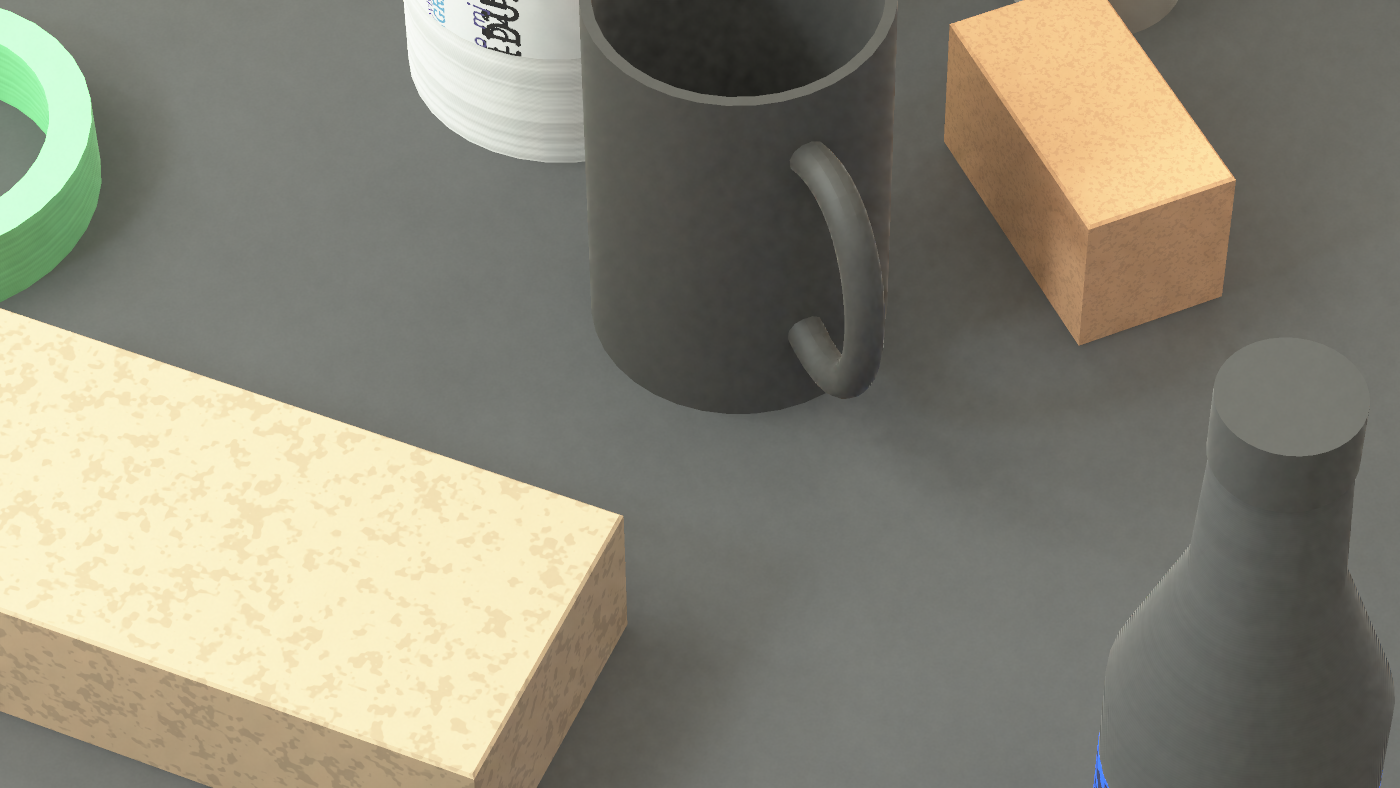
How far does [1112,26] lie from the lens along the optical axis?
117.8cm

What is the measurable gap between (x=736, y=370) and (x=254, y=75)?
0.18 meters

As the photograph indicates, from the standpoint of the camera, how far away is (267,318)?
3.857 ft

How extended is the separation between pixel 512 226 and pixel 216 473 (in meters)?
0.15

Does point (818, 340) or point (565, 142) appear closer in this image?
point (818, 340)

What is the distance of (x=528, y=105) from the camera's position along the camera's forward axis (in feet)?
3.92

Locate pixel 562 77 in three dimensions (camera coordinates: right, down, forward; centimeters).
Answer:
(-3.7, -8.5, 118.6)

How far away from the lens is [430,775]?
103.1 centimetres

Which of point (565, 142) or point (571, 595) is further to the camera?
point (565, 142)

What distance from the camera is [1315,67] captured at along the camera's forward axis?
123.2 cm

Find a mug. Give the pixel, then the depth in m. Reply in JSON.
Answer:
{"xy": [740, 194], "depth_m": 1.089}

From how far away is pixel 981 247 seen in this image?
46.84 inches

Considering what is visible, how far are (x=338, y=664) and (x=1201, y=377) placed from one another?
0.25 meters

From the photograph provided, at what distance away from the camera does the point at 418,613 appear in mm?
1055

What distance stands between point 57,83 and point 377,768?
25.4cm

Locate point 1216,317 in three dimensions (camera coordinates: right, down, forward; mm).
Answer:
(136, -20, 1173)

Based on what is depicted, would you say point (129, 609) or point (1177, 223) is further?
point (1177, 223)

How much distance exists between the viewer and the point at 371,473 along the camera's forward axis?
108.3 centimetres
